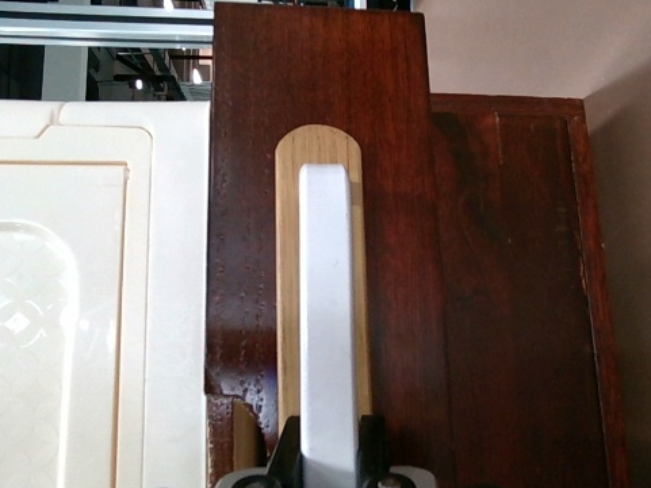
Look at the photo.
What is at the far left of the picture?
A white molded panel
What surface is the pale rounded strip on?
It is on a dark reddish-brown wooden panel.
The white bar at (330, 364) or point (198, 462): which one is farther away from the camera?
Point (198, 462)
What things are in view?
A white bar, a pale wood strip with a rounded top, dark wooden panels, a white molded panel, a metal rail and black gripper fingers.
